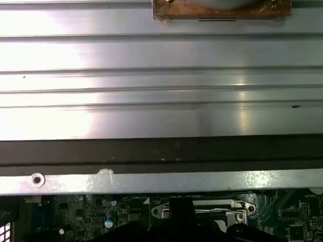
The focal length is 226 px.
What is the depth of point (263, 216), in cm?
22.1
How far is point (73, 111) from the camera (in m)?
0.250
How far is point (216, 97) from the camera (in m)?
0.252
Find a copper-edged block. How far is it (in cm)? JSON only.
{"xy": [220, 7], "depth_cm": 24.6}
